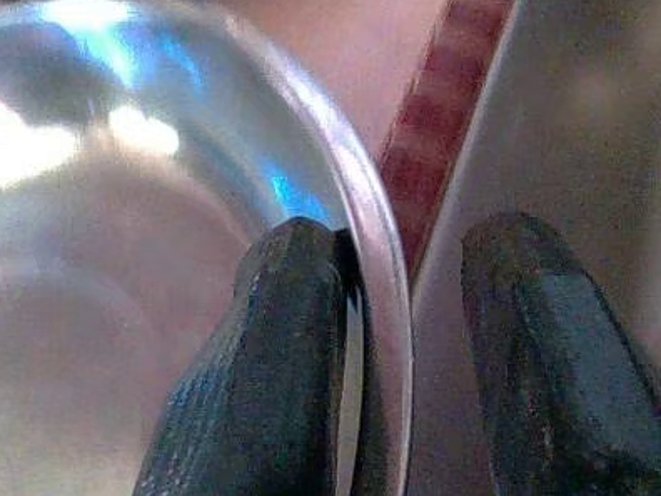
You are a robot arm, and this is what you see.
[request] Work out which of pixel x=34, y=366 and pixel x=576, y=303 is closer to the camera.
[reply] That would be pixel x=576, y=303.
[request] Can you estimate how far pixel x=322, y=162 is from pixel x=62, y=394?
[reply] Roughly 0.078 metres in a straight line.
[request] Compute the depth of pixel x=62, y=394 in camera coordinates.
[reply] Roughly 0.143 metres.
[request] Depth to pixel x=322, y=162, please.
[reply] The camera is 0.109 metres from pixel x=322, y=162.
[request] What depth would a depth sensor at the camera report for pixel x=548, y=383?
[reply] It's roughly 0.063 metres from the lens.
